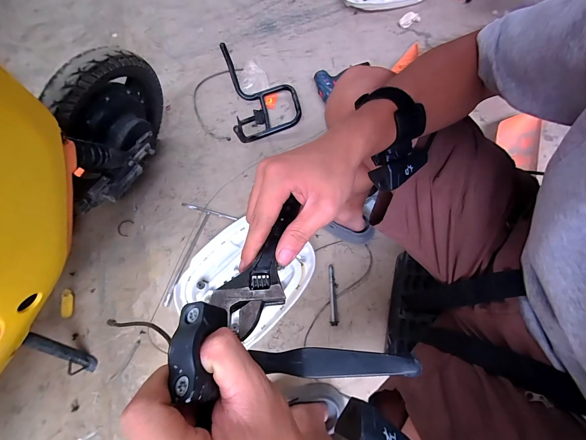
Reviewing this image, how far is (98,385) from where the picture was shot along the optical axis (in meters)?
0.65

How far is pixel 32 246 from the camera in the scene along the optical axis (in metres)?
0.49

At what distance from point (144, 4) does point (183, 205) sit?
2.989 ft

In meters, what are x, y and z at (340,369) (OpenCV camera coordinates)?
(0.030, 0.096, 0.173)

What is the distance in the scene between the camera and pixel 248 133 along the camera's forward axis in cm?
88.9

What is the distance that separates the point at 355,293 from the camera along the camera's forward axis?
69.7 centimetres

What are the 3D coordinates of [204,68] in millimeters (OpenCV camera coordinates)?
(-326, -559, 996)

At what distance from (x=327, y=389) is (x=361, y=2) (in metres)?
1.34

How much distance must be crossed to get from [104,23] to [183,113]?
0.66 metres

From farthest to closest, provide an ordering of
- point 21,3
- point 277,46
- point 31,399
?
point 21,3 → point 277,46 → point 31,399

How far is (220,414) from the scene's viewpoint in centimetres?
14.2

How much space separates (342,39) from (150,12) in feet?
2.56

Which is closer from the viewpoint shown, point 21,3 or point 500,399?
point 500,399

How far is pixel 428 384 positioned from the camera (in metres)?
0.35

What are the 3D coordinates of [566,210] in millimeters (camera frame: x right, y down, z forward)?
(226, -8, 224)

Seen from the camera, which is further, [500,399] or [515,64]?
[500,399]

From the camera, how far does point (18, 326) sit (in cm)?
51.4

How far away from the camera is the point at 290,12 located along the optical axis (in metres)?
1.09

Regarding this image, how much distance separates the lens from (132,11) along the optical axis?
1118 mm

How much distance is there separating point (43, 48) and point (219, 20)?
2.304 feet

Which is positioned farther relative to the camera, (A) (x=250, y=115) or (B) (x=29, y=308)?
(A) (x=250, y=115)

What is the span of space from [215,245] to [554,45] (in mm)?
695

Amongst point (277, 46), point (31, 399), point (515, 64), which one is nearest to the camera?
point (515, 64)
